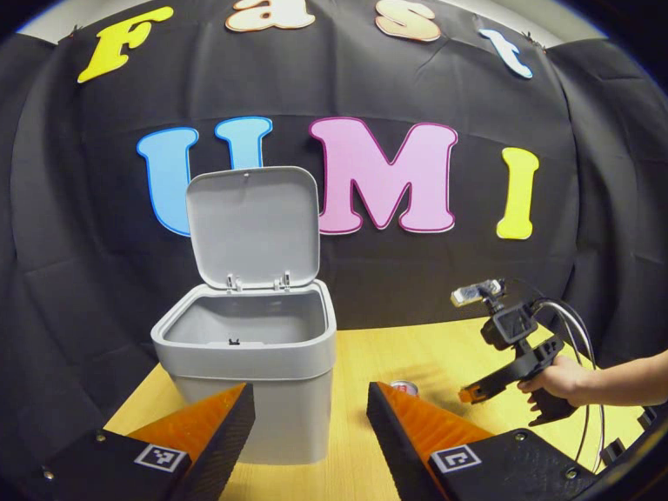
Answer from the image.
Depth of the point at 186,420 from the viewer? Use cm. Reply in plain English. About 8.7 cm from the camera.
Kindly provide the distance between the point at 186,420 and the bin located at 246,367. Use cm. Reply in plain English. Best guess: 15.4 cm.
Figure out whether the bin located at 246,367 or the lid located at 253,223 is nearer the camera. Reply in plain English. The bin, I think.
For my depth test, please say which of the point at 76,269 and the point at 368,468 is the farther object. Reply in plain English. Farther: the point at 76,269
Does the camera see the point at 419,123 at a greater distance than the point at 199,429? Yes
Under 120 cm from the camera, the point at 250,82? Yes
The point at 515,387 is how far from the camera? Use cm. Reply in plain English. The point at 515,387 sits about 46.9 cm away.
